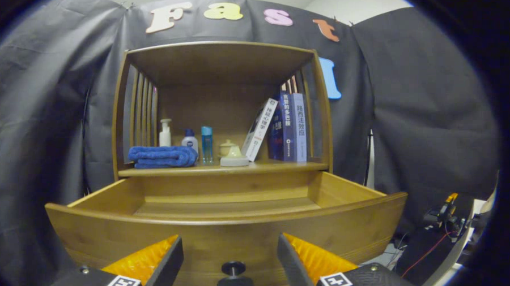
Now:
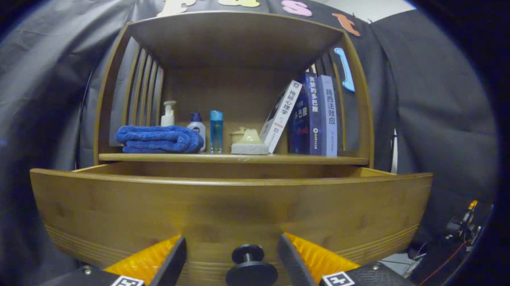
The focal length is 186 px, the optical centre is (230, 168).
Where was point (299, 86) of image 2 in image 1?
[275, 103]
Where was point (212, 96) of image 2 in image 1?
[201, 111]
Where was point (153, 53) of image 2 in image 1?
[148, 76]
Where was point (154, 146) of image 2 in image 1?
[161, 163]
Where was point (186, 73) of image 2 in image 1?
[177, 91]
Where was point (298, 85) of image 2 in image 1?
[274, 102]
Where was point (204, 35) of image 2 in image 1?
[193, 62]
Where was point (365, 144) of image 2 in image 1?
[326, 153]
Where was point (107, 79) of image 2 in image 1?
[117, 106]
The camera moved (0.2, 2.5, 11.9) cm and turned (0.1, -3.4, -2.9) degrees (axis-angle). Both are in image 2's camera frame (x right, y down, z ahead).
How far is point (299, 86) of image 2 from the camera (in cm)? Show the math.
Match in image 1: (275, 103)
Lens distortion: too large to triangulate
Estimated depth: about 45.9 cm
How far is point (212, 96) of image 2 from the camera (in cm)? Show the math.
Match in image 1: (201, 111)
Lens distortion: too large to triangulate
Estimated depth: about 63.0 cm
